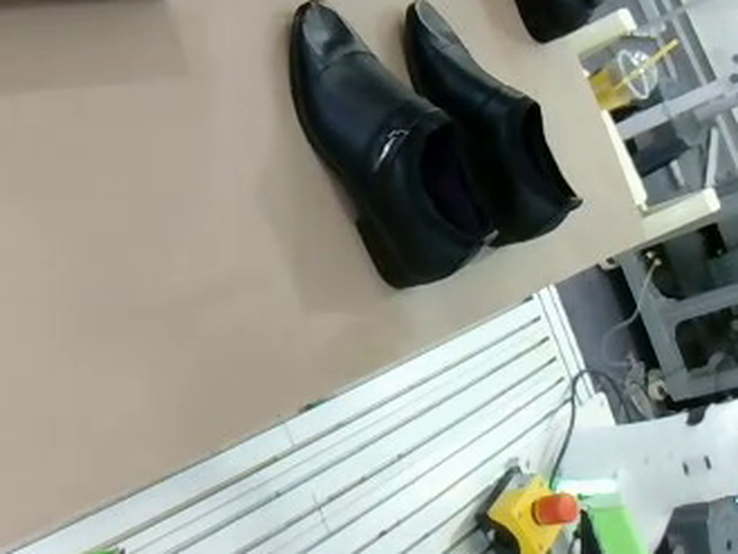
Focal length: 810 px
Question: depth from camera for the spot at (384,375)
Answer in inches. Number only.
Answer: 33.9

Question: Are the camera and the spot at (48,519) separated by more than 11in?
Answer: Yes.

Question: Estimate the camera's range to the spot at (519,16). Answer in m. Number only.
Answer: 1.022

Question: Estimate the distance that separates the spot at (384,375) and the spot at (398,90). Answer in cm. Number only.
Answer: 32.0

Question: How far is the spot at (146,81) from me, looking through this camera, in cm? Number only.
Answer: 58.8

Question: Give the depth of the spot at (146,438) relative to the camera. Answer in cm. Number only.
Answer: 50.9

